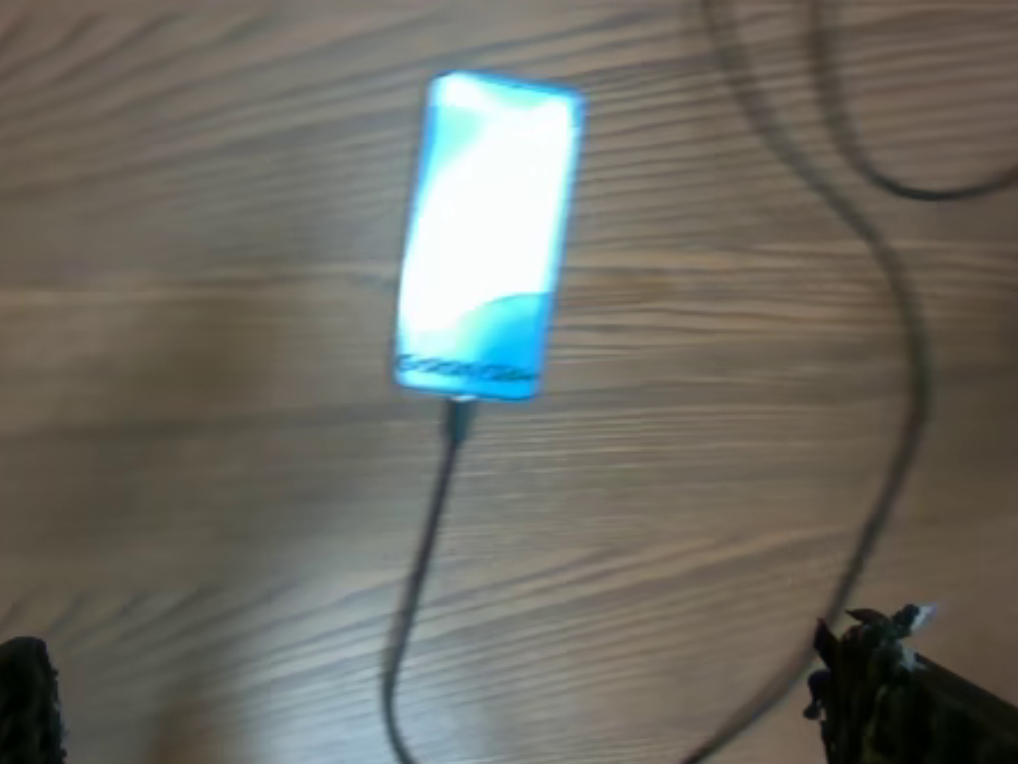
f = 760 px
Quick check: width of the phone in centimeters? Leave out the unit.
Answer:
7.9
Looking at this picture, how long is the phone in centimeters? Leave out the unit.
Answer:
15.9
